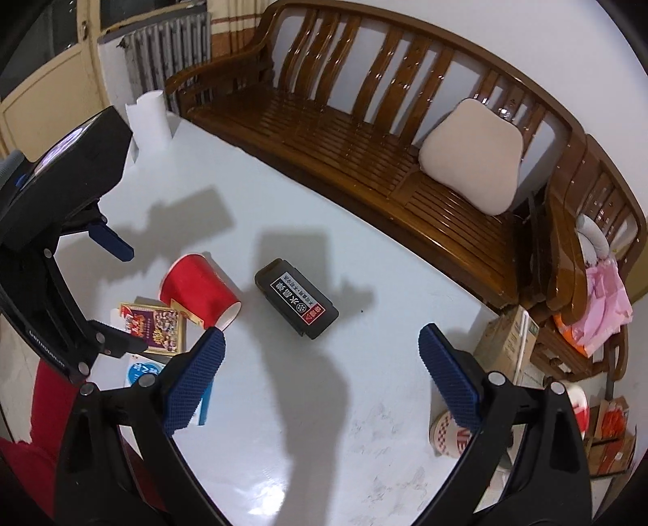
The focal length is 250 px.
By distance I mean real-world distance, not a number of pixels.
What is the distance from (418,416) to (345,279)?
0.707 ft

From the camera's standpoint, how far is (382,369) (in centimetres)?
28.6

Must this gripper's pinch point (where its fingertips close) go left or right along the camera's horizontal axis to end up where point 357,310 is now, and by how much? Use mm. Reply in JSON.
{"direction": "right", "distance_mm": 43}

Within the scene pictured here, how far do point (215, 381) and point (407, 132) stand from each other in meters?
1.111

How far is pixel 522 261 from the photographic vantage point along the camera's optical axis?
0.749m

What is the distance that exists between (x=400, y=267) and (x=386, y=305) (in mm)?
70

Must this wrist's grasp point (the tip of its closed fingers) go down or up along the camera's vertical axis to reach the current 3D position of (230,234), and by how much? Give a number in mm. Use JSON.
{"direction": "up", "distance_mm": 75}

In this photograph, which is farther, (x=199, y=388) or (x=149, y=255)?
(x=149, y=255)

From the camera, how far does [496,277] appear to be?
672mm

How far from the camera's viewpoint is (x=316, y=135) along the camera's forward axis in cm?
90.6

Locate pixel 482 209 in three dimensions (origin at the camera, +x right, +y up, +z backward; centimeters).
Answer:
(62.4, 20.0, -83.0)

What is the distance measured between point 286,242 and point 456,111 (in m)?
0.885

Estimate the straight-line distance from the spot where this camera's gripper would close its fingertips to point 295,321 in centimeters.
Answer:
15.7

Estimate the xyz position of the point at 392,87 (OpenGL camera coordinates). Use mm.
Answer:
(299, 756, -869)

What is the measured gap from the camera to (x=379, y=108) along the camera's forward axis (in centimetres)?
94.5

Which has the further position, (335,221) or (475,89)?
(475,89)

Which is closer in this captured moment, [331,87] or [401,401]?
[401,401]

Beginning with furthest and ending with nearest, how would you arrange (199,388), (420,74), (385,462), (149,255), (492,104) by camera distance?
(420,74), (492,104), (149,255), (385,462), (199,388)

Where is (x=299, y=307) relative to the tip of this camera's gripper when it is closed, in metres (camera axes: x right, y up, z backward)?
(-0.030, -0.019, -0.158)

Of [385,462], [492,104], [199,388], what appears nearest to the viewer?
[199,388]

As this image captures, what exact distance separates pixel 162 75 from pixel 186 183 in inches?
38.18

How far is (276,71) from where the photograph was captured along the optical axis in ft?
3.702

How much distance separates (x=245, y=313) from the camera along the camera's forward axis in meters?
0.297

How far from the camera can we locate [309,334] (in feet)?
0.893

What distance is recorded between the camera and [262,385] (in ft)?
0.840

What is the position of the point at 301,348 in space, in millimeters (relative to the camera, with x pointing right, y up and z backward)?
(-28, -107, -287)

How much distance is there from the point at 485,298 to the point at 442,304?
0.504 meters
